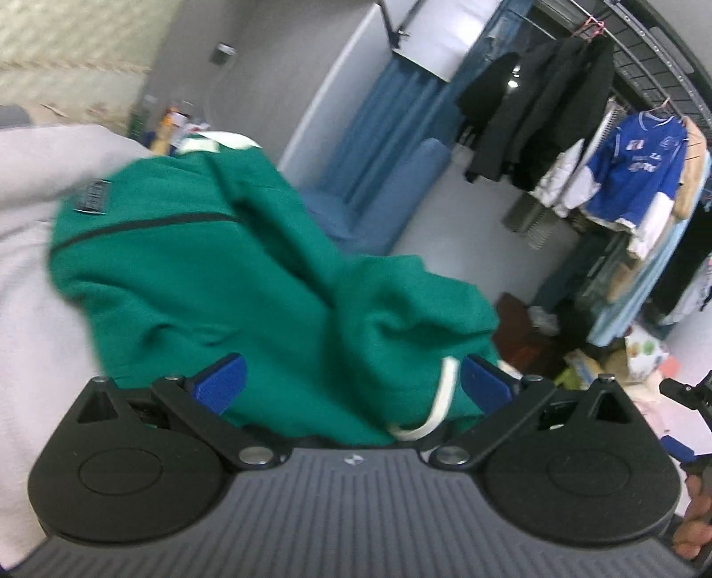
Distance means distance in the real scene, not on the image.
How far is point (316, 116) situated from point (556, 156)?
3.003ft

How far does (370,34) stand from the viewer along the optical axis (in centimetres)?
106.8

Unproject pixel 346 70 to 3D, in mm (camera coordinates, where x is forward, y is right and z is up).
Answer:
(1124, -35, 829)

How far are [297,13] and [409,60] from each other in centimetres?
90.3

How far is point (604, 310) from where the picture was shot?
4.108 ft

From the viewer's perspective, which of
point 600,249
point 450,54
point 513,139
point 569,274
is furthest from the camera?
point 569,274

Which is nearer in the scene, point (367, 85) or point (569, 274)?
point (367, 85)

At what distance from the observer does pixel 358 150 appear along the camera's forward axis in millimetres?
1909

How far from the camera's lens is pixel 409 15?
1.398 m

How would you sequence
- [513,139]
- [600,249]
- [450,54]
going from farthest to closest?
1. [450,54]
2. [600,249]
3. [513,139]

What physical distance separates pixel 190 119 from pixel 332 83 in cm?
56.8

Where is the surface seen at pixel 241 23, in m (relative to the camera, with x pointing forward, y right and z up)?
(0.964, -0.449, 1.014)

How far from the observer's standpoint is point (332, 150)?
1745mm

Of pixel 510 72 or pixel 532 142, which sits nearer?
pixel 532 142

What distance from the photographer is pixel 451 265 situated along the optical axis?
2.223 m

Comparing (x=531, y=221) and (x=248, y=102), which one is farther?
(x=531, y=221)

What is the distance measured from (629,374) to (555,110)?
135.0 cm

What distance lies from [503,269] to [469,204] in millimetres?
529

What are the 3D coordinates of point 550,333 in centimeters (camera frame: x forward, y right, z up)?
(170.4, 114.8, -31.0)

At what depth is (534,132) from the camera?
100.3 centimetres

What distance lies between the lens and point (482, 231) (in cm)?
208.9

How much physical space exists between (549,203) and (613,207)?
12.71 inches

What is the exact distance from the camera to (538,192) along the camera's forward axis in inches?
52.61
